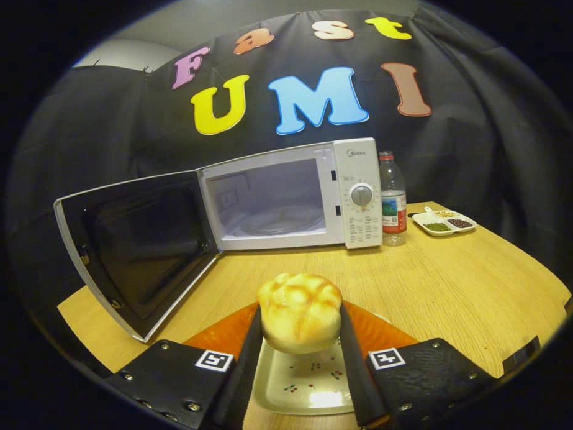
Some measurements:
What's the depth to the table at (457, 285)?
209 millimetres.
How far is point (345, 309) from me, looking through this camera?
117 millimetres.
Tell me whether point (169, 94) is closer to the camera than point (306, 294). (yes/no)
No.
